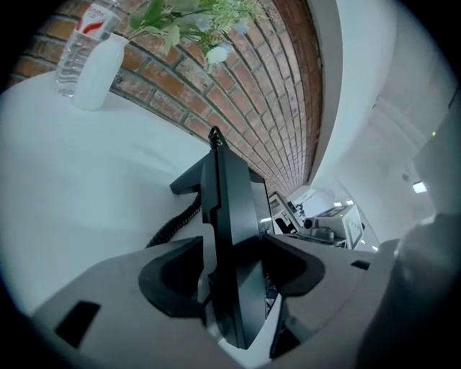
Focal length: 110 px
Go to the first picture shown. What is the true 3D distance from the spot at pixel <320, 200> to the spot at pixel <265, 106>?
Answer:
3.701 m.
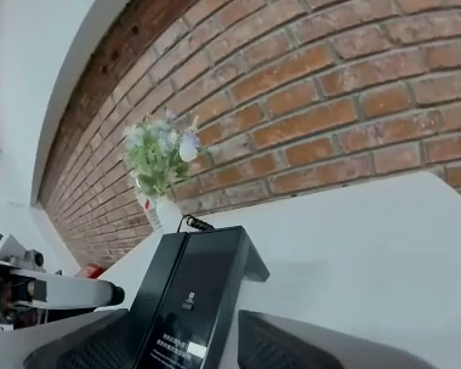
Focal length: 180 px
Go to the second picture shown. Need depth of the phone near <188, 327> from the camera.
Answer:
0.120 m.
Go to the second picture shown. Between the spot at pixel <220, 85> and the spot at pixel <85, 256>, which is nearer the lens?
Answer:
The spot at pixel <220, 85>.
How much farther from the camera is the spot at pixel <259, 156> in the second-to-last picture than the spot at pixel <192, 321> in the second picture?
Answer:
0.559 m.
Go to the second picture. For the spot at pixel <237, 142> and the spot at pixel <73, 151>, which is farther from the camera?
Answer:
The spot at pixel <73, 151>.
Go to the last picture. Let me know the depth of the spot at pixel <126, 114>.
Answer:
0.574 m.
